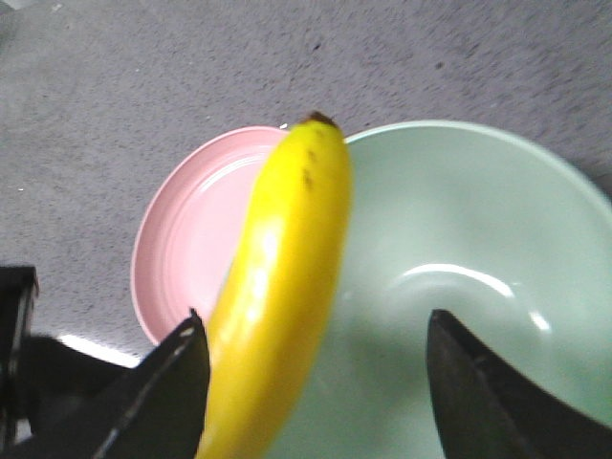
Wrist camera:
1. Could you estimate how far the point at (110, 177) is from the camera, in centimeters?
53.5
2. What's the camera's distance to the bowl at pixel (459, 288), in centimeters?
27.6
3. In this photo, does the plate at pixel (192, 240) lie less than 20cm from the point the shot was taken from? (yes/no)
No.
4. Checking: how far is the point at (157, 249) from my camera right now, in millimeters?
427
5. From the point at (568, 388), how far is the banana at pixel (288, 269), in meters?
0.145
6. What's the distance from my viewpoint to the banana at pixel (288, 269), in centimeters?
14.8
